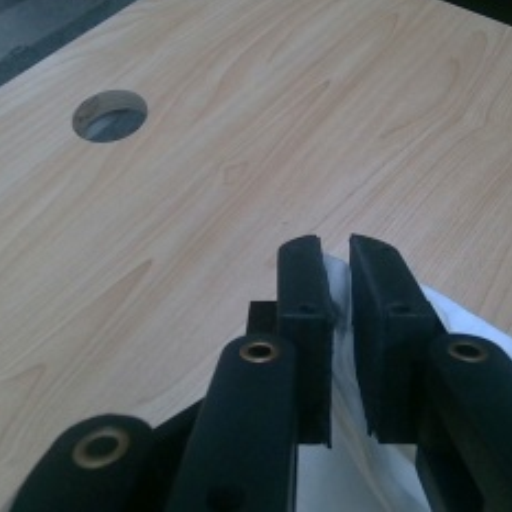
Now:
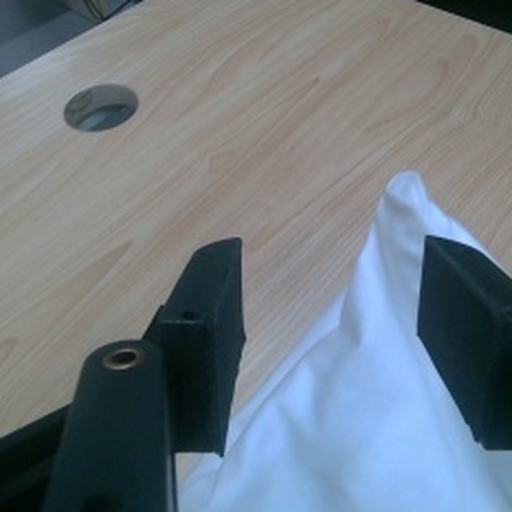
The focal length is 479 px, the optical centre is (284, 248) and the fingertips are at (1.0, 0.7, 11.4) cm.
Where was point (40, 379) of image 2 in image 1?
[72, 404]
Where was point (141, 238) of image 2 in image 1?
[161, 256]
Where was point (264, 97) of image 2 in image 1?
[275, 103]
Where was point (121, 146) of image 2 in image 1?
[134, 157]
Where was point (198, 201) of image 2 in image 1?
[215, 216]
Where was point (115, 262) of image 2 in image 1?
[137, 282]
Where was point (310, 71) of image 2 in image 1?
[321, 73]
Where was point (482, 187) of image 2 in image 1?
[496, 198]
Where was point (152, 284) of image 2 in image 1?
[175, 305]
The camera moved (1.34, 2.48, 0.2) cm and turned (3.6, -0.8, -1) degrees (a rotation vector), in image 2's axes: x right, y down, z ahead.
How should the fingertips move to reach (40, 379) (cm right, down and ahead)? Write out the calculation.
Same point in image 1: (72, 404)
Lens distortion: small
Without the rotation = (72, 404) rotated by (-3.6, 0.8, 1) degrees = (72, 433)
Disparity in y = 433 - 379 = 54 px
Pixels from centre = 433 - 248 = 185 px
Depth = (focal length * move down - pixels from centre * move ahead) / disparity = (479 * 2.48 - 185 * 0.2) / 54 = (1187.92 - 37) / 54 = 1150.92 / 54 = 21.3 cm
Right of the camera = (x - centre x) * depth / focal length = (40 - 284) * 21.3 / 479 = -10.9 cm
Down from the camera = (y - centre y) * depth / focal length = (379 - 248) * 21.3 / 479 = 5.8 cm
Offset = (right, down, depth) - fingertips = (-10.9, 5.8, 21.3) - (1.0, 0.7, 11.4) = (-11.9, 5.1, 9.9) cm
Between the fingers? no
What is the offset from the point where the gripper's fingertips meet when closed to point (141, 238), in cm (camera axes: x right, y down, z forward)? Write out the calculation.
Same point in image 1: (161, 256)
Lens distortion: small
Without the rotation = (161, 256) rotated by (-3.6, 0.8, 1) degrees = (167, 284)
Disparity in y = 284 - 238 = 46 px
Pixels from centre = 284 - 248 = 36 px
Depth = (focal length * move down - pixels from centre * move ahead) / disparity = (479 * 2.48 - 36 * 0.2) / 46 = (1187.92 - 7.2) / 46 = 1180.72 / 46 = 25.7 cm
Right of the camera = (x - centre x) * depth / focal length = (141 - 284) * 25.7 / 479 = -7.7 cm
Down from the camera = (y - centre y) * depth / focal length = (238 - 248) * 25.7 / 479 = -0.5 cm
Offset = (right, down, depth) - fingertips = (-7.7, -0.5, 25.7) - (1.0, 0.7, 11.4) = (-8.7, -1.2, 14.3) cm
Between the fingers? no
